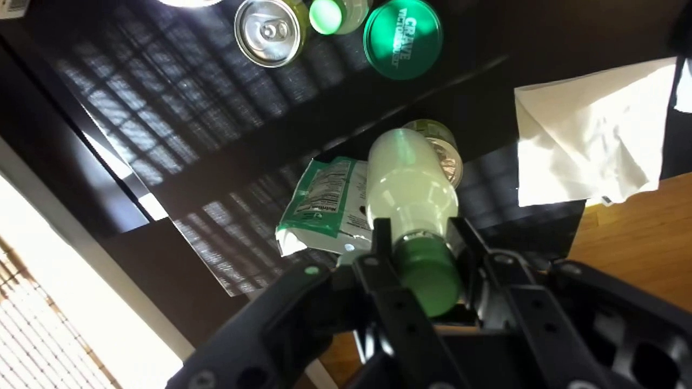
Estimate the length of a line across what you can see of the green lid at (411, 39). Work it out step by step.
Physical span ≈ 8.7 cm
Endpoints: (363, 39), (442, 39)
Span in pixels = 442 - 363 = 79 px
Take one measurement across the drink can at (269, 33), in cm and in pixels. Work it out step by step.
Physical span ≈ 5.8 cm
Endpoints: (235, 33), (306, 33)
Span in pixels = 306 - 235 = 71 px
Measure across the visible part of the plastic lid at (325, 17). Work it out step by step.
Physical span ≈ 2.5 cm
Endpoints: (309, 17), (344, 17)
Span in pixels = 344 - 309 = 35 px
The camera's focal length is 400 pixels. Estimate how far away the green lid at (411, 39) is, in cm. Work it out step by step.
Depth = focal length · physical span / span in pixels = 400 · 8.7 / 79 = 44.1 cm
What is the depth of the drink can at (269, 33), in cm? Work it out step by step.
Depth = focal length · physical span / span in pixels = 400 · 5.8 / 71 = 32.7 cm
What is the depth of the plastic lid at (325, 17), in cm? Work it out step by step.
Depth = focal length · physical span / span in pixels = 400 · 2.5 / 35 = 28.6 cm
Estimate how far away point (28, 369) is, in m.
0.879
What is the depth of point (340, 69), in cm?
47.0
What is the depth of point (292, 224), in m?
0.373
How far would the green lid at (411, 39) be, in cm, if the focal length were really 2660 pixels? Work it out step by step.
Depth = focal length · physical span / span in pixels = 2660 · 8.7 / 79 = 292.9 cm
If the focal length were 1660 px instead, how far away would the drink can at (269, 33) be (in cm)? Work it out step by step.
Depth = focal length · physical span / span in pixels = 1660 · 5.8 / 71 = 135.6 cm
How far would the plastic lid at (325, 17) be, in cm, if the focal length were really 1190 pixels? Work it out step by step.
Depth = focal length · physical span / span in pixels = 1190 · 2.5 / 35 = 85.0 cm
